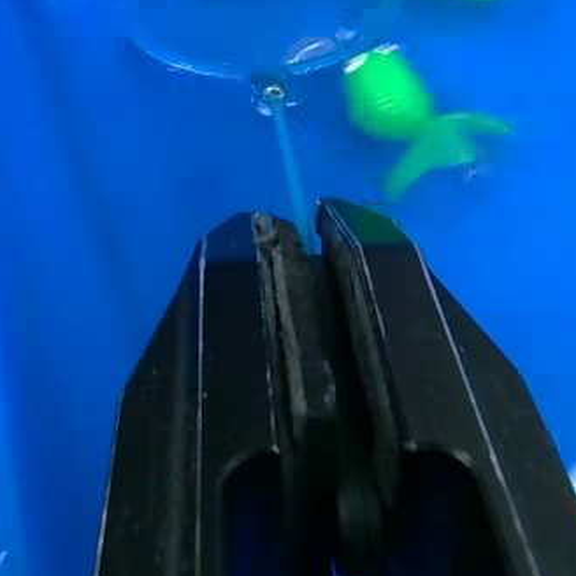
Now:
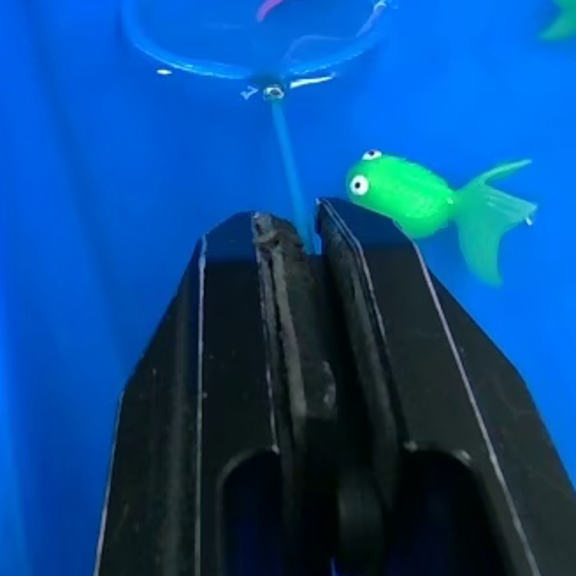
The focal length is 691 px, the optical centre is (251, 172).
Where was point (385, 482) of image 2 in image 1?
on the gripper
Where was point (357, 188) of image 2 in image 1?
hidden
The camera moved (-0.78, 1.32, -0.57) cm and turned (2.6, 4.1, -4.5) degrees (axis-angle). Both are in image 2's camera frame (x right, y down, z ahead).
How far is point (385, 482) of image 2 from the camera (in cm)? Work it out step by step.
Match in image 1: it moves with the camera, so can't triangulate
Depth ≈ 5.8 cm
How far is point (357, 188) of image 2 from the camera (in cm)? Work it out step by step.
Match in image 1: hidden, so can't triangulate
Depth ≈ 14.7 cm
